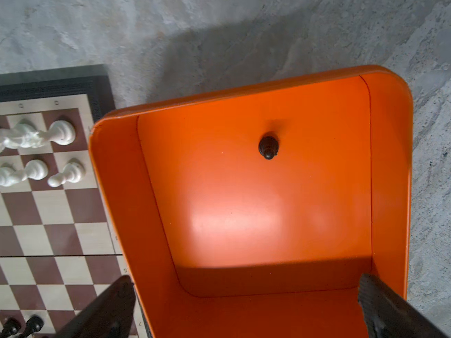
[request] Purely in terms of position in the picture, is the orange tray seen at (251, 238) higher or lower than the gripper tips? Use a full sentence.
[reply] In the picture, the orange tray seen at (251, 238) appears higher than the gripper tips.
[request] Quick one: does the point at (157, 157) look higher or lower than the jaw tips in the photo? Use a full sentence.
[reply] The point at (157, 157) is higher in the photo.
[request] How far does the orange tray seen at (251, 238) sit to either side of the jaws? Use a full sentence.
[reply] I need to move sideways to line up with the orange tray, and the move is 0.7 centimeters right.
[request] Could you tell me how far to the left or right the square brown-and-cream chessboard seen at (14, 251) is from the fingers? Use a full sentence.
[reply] Taken left-right from the claw, the square brown-and-cream chessboard is located 22.0 centimeters left.
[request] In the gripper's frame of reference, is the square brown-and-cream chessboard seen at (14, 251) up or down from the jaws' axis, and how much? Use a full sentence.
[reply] The TCP, moving up or down in the tool frame to center on the square brown-and-cream chessboard seen at (14, 251), needs to go 8.9 centimeters down.
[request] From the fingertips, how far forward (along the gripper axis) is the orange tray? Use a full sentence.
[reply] Looking down the gripper's axis, the fingertips are behind the orange tray by 9.5 centimeters.
